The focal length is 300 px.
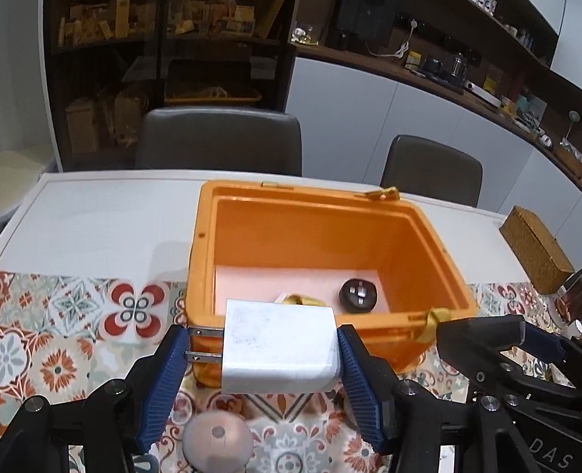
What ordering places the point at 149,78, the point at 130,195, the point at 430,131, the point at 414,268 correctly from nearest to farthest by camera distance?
1. the point at 414,268
2. the point at 130,195
3. the point at 430,131
4. the point at 149,78

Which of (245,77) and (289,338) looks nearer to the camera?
(289,338)

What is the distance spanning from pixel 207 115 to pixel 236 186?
1.174 feet

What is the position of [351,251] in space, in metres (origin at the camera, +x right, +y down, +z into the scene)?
(0.090, 0.022, 0.429)

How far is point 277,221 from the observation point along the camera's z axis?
14.55 inches

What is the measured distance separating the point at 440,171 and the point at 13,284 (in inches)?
38.98

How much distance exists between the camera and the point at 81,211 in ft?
1.468

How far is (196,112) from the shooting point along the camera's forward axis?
0.591 metres

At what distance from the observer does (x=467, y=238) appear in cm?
66.1

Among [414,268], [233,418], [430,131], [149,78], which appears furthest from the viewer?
[149,78]

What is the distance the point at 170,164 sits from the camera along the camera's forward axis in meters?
0.607

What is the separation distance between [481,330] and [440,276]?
201 mm

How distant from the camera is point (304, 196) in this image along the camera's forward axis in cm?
35.7

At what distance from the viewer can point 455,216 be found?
72.8cm

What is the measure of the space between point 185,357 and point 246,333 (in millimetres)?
26

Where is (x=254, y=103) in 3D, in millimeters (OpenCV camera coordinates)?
(-129, -508, 1035)

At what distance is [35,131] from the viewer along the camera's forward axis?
3.260ft

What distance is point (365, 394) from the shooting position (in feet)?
0.244

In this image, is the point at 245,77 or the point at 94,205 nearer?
the point at 94,205

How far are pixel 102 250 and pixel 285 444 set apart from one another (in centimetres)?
38.4

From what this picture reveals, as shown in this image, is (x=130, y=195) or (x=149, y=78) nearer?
(x=130, y=195)

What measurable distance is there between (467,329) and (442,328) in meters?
0.015

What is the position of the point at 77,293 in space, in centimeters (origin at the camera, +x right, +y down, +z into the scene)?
(-30.0, 7.7, 33.2)
